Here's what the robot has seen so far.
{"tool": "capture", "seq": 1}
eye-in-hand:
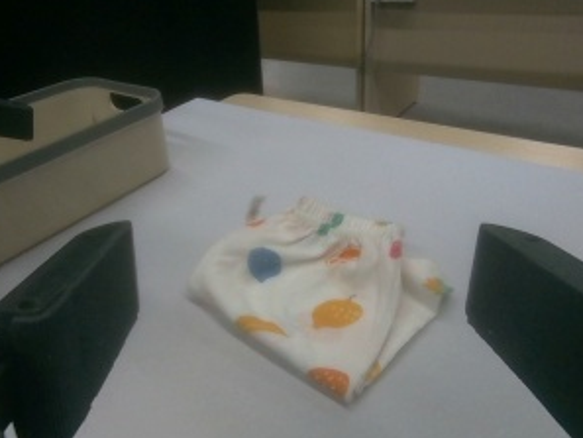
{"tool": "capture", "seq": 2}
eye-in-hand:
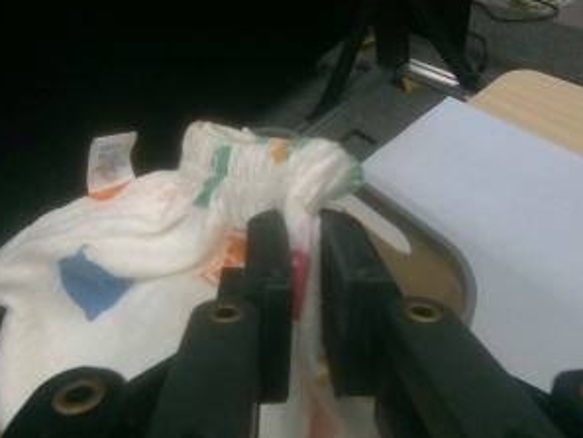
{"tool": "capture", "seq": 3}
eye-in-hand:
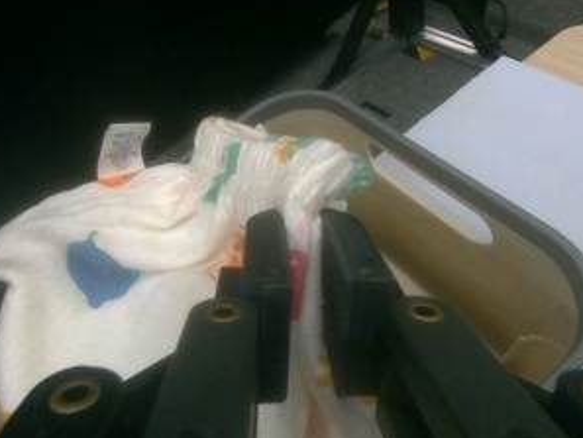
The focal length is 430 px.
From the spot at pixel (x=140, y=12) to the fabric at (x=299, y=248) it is 1.010 m.
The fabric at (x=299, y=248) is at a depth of 0.094 m.
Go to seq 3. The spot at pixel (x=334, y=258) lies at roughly 0.084 m from the camera.
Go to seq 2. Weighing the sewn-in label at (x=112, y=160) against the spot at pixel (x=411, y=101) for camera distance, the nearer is the sewn-in label at (x=112, y=160).
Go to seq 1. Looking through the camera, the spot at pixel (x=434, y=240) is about 0.363 m away.
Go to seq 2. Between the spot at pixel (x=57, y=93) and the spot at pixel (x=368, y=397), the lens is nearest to the spot at pixel (x=368, y=397).
